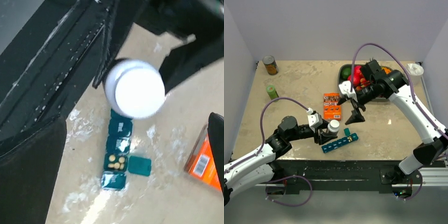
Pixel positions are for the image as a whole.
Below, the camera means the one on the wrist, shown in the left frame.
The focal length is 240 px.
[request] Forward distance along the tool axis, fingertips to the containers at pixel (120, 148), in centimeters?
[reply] 10.0 cm.
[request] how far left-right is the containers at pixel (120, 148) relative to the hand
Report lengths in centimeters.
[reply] 3.0 cm left.
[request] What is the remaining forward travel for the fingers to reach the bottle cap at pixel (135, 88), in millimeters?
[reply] 35 mm.
